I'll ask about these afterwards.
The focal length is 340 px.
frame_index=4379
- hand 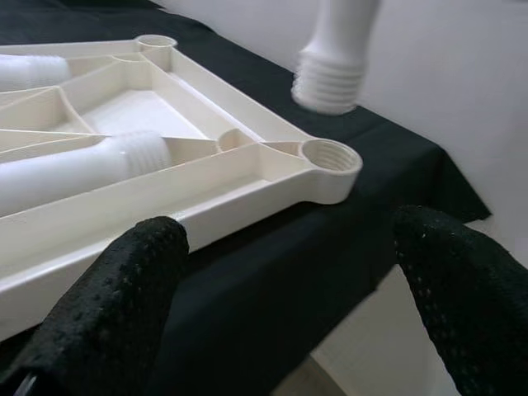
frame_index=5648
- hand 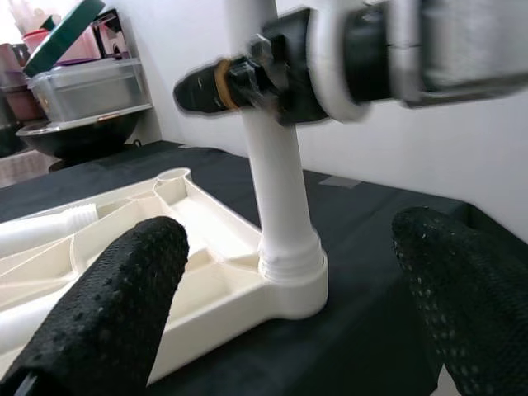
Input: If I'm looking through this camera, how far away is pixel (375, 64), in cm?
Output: Seen from the camera, pixel (375, 64) lies at a depth of 15.0 cm.
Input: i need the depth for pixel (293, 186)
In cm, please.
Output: The estimated depth of pixel (293, 186) from the camera is 23.7 cm.
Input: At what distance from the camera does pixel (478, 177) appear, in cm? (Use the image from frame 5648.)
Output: Pixel (478, 177) sits 38.8 cm from the camera.
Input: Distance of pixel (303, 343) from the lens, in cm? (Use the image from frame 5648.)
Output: By my estimate, pixel (303, 343) is 24.1 cm from the camera.
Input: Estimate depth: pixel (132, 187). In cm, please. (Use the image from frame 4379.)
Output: Pixel (132, 187) appears at a camera distance of 19.8 cm.
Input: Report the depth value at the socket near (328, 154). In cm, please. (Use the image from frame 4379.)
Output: Measured from the camera, the socket near (328, 154) is 27.0 cm away.
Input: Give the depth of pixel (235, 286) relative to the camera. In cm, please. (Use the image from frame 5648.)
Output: The camera depth at pixel (235, 286) is 26.8 cm.
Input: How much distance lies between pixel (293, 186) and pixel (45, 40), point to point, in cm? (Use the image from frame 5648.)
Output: The actual distance between pixel (293, 186) and pixel (45, 40) is close to 89.3 cm.
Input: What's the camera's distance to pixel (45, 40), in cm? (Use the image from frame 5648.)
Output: From the lens, pixel (45, 40) is about 81.4 cm away.
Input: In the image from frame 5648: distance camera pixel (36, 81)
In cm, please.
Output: From the lens, pixel (36, 81) is about 83.6 cm away.
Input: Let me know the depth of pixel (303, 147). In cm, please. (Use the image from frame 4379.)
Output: From the lens, pixel (303, 147) is about 25.7 cm away.
